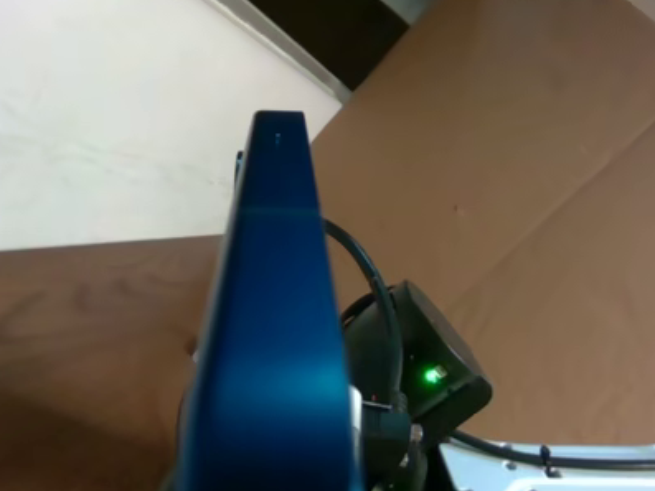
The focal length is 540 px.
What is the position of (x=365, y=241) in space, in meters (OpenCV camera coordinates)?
(0.068, -0.008, 1.036)

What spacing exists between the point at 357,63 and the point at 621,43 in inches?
16.83

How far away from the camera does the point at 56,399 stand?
1.583 ft

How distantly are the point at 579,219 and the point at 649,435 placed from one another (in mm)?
346

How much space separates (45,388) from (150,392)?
5.22 inches

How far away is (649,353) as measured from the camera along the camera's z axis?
0.877 meters

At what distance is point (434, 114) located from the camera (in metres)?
0.989

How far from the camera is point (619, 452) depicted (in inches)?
13.01

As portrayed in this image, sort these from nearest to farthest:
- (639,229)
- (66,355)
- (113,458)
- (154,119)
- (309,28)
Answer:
(113,458), (66,355), (154,119), (309,28), (639,229)

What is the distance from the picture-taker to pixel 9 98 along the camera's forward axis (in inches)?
16.71

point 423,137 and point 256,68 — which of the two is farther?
point 423,137

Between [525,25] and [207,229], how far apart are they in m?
0.657

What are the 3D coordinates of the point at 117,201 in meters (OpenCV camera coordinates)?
(-0.281, -0.059, 0.691)

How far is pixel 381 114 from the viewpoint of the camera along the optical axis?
102.9 cm

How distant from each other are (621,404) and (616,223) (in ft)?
0.932

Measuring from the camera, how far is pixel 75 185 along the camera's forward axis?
1.924 feet

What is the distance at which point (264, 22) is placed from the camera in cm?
67.9

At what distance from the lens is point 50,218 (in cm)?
59.7

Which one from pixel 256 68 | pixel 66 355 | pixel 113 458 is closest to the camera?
pixel 113 458

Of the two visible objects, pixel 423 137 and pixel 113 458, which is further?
pixel 423 137

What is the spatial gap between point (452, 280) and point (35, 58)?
758 mm

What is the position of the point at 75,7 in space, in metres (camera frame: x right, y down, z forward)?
(-0.204, -0.193, 0.411)

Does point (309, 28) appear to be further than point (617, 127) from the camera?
No
